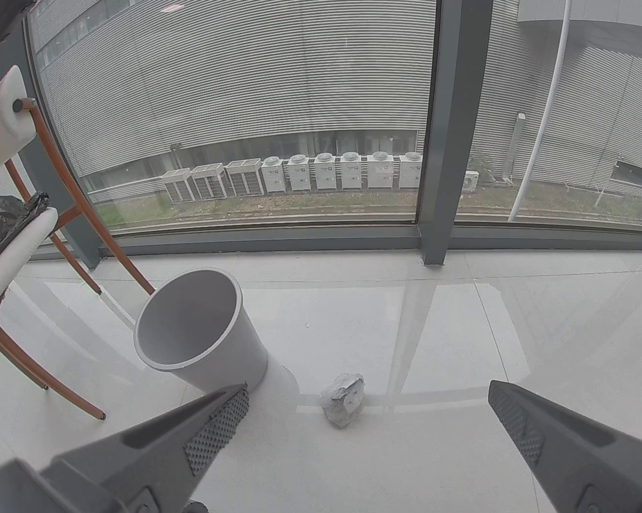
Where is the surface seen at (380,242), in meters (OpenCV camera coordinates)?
(0.198, -0.048, 0.840)

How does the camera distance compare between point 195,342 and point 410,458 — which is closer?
point 410,458

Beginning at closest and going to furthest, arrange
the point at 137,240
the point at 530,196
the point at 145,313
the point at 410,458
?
the point at 410,458
the point at 145,313
the point at 530,196
the point at 137,240

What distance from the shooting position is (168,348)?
499 millimetres

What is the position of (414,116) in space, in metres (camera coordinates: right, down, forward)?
(0.250, -0.402, 0.635)

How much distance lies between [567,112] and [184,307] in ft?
3.999

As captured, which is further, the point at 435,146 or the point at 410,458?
the point at 435,146

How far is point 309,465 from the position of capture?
1.391ft

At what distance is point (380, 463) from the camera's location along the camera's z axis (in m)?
0.404

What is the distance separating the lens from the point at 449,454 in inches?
15.17

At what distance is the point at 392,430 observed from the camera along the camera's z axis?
0.448 m

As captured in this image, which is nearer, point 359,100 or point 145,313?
point 145,313

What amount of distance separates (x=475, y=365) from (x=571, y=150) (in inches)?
31.62

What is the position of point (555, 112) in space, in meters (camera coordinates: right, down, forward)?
(0.698, -0.465, 0.514)

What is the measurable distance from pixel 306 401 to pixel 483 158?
0.858 metres

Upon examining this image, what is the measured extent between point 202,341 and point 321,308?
1.053 ft

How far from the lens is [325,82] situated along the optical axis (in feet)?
2.012

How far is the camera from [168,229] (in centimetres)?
104.6

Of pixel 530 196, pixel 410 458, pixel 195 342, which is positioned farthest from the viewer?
pixel 530 196

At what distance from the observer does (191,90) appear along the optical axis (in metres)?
0.655

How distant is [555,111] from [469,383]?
33.28 inches

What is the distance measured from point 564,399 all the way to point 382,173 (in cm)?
82.9

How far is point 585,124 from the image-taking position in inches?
19.69
